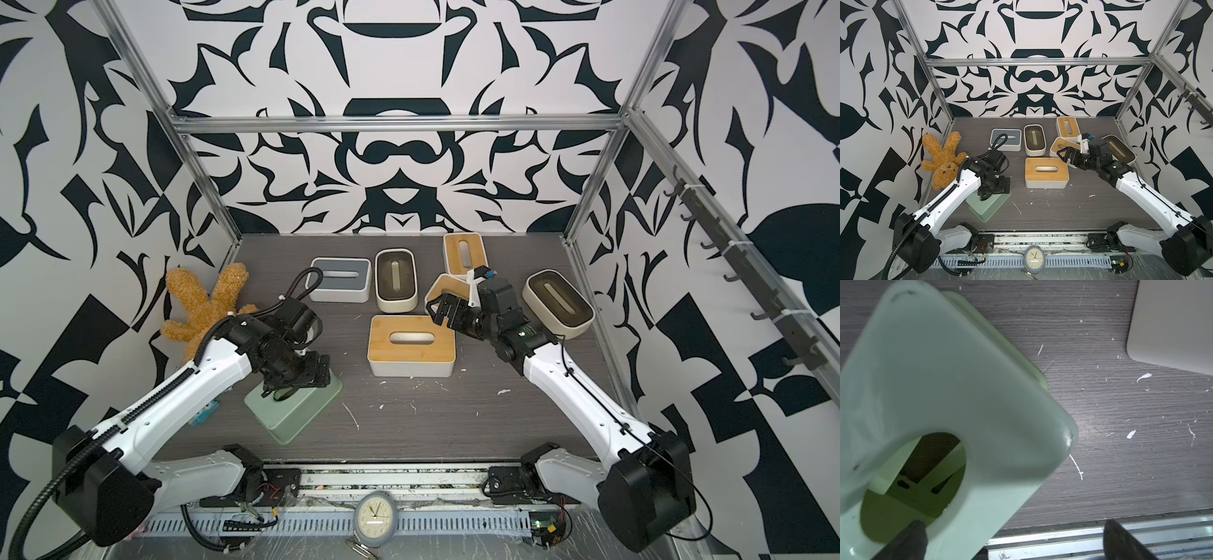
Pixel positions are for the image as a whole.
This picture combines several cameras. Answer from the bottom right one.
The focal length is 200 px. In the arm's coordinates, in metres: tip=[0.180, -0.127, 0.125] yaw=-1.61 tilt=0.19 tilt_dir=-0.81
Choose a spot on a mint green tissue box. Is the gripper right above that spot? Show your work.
Mint green tissue box: pixel (934, 387)
Where the gripper would land: (1006, 509)
Offset right in the image ≈ -0.030 m
Offset up in the image ≈ 0.064 m
Image right, in the arm's axes = (cos(yaw), sin(yaw)) = (cos(-1.61), sin(-1.61)) = (-0.039, -0.999)
Image up, in the arm's axes = (-sin(yaw), cos(yaw)) = (0.999, -0.039)
Move = offset right × image right + offset up × image up = -0.030 × (-0.039, -0.999) + 0.064 × (0.999, -0.039) = (0.065, 0.027) m
New position = tip + move = (0.180, -0.127) + (0.065, 0.027) = (0.245, -0.100) m
Length of the move = √(0.065² + 0.027²) = 0.070 m
Lined up (within 0.02 m)? 0.070 ≥ 0.02, so no
